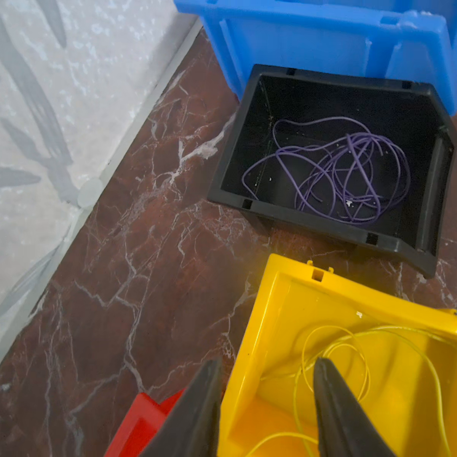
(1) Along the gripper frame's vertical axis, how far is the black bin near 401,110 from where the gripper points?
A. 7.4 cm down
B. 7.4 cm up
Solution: B. 7.4 cm up
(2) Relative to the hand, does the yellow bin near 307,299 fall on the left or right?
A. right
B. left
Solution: A. right
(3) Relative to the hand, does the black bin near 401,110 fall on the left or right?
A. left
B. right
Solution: B. right
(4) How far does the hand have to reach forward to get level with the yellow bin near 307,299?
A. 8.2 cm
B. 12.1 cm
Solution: B. 12.1 cm
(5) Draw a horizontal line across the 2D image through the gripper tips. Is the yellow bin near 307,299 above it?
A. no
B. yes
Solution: B. yes
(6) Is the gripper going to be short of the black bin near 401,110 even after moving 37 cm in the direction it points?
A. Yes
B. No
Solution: B. No
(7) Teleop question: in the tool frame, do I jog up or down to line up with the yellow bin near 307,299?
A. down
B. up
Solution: A. down
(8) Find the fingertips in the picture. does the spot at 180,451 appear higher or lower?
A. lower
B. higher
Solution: A. lower
